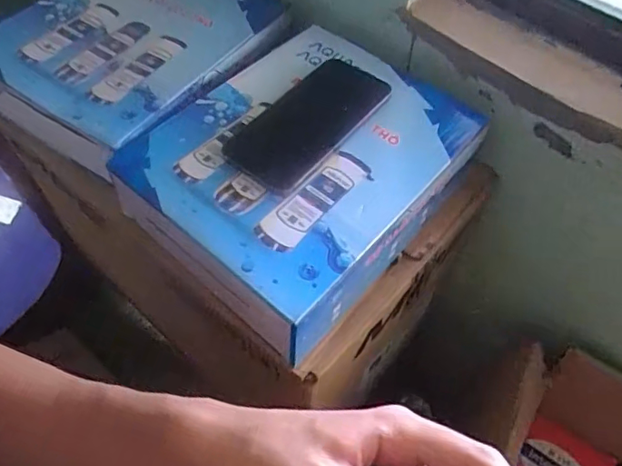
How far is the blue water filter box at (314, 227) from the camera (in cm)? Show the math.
Edges: (448, 95), (243, 321)
Actual size ~ 28.2 cm
Apparent size = sqrt((448 - 243)**2 + (321 - 95)**2) = 305 px
Focal length ~ 540 px
Distance = focal length * actual size / apparent size = 540 * 28.2 / 305 = 49.9 cm
